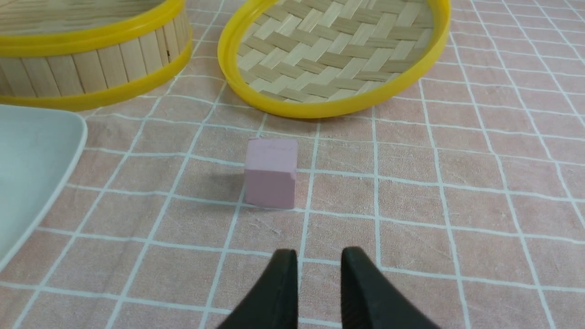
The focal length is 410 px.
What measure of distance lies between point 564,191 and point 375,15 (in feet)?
0.79

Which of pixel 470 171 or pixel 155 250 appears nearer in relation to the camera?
pixel 155 250

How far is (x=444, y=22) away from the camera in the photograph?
0.36 m

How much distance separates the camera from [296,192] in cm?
30.0

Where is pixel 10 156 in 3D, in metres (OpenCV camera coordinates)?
(-0.217, -0.012, 0.310)

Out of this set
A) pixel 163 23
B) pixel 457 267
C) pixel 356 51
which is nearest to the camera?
pixel 457 267

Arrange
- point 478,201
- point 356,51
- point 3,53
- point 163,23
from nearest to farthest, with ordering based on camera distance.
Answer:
point 478,201
point 3,53
point 163,23
point 356,51

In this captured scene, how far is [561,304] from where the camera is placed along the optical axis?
24.1 cm

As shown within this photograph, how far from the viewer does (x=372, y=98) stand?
0.34 m

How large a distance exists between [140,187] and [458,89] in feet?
1.02

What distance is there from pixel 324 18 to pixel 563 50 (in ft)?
0.95

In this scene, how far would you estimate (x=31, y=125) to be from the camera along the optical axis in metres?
0.33

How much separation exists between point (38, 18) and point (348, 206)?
1.288ft

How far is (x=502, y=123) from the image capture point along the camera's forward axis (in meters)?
0.38

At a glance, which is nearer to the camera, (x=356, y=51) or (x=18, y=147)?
(x=18, y=147)

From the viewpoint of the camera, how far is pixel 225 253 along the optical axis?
0.849ft

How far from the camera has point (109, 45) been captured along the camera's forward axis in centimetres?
34.6

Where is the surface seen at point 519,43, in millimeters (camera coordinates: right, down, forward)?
(261, -154, 499)

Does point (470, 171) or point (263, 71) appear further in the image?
point (263, 71)

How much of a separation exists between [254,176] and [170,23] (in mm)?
202

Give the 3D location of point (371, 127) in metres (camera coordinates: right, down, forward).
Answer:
(0.061, -0.039, 0.362)

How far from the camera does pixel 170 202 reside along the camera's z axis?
28.9 centimetres

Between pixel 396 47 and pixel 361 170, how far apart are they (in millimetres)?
136
